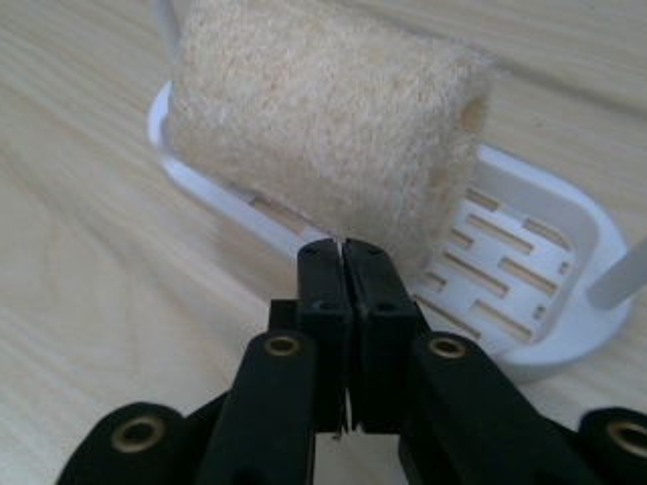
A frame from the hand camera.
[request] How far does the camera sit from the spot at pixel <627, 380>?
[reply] 12.3 cm.
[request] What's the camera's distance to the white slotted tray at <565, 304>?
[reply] 12.0 cm.
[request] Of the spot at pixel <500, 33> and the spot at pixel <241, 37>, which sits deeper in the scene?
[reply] The spot at pixel <500, 33>.
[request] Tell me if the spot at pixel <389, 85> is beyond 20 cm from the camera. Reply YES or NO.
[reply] NO.
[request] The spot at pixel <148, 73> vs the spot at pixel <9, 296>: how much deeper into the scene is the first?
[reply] 5.3 cm.
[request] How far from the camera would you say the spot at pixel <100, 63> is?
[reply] 19.8 cm.
